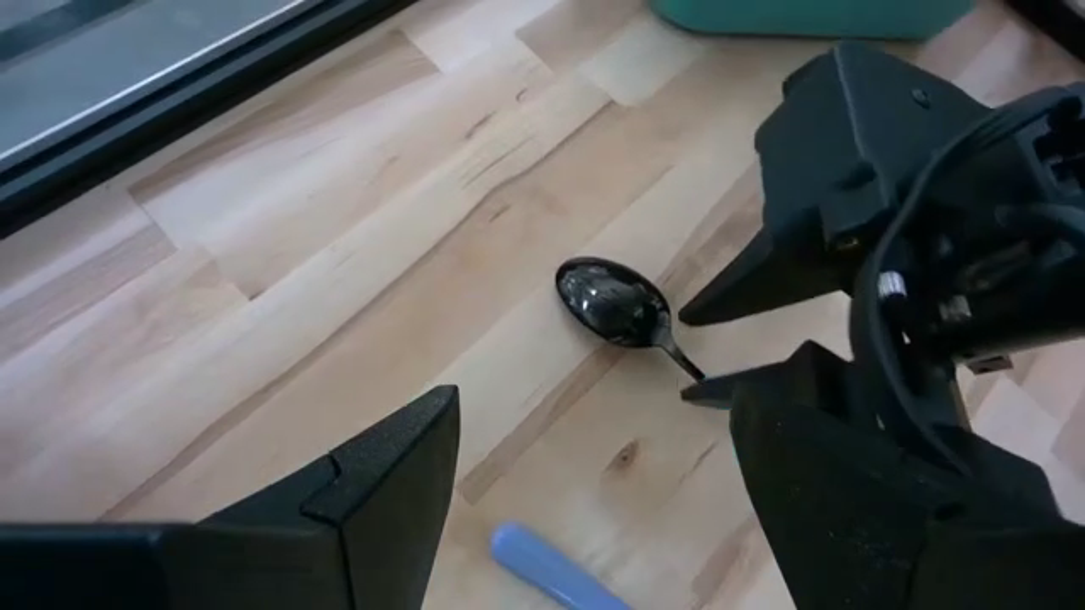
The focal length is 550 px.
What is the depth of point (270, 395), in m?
0.250
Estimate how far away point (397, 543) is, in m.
0.074
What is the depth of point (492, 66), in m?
0.329
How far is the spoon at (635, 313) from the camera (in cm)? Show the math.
Physical span: about 3.6 cm
Opposite edges: (620, 344), (651, 283)
Apparent span = sqrt((651 - 620)^2 + (344 - 283)^2) = 68 px
Depth = focal length * physical span / apparent span = 550 * 3.6 / 68 = 29.1 cm
